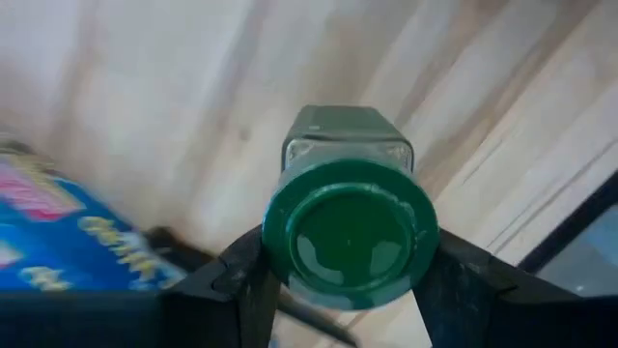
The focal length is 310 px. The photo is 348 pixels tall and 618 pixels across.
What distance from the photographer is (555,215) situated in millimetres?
236

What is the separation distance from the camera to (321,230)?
7.5 centimetres

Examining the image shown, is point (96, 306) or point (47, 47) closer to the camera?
point (96, 306)

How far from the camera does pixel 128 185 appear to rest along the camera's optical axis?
9.00 inches

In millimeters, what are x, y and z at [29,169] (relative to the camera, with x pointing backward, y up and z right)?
(-207, 5, -189)

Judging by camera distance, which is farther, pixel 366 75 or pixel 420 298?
pixel 366 75

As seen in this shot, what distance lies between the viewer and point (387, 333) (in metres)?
0.290

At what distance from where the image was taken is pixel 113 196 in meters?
0.233

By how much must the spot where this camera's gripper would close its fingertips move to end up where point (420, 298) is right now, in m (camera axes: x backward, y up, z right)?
(0.021, -0.016, 0.021)

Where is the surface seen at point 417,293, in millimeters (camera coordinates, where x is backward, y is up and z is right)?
(-90, -34, 31)

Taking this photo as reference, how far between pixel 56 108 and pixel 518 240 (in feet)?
1.149

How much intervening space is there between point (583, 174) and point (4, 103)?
40.3cm

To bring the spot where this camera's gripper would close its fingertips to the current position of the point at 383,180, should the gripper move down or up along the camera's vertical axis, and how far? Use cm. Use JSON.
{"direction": "up", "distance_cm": 1.8}

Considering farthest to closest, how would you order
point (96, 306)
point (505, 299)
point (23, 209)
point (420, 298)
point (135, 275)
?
point (135, 275) > point (23, 209) > point (420, 298) > point (505, 299) > point (96, 306)

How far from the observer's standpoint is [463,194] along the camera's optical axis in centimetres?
23.0

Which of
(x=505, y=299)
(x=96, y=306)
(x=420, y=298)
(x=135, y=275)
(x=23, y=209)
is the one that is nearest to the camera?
(x=96, y=306)

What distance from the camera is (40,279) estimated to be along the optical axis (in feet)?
0.623

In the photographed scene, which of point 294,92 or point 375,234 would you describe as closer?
point 375,234

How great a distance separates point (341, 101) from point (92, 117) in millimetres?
167

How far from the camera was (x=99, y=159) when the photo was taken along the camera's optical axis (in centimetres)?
22.0

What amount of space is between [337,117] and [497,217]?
0.183m

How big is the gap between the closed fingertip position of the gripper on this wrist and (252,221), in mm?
144

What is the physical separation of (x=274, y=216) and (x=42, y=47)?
214 mm

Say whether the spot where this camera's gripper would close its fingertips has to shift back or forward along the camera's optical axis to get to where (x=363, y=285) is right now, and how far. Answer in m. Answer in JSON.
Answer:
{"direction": "back", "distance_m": 0.031}

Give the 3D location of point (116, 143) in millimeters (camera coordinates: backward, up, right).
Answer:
(-216, 23, -136)

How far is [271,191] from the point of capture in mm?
230
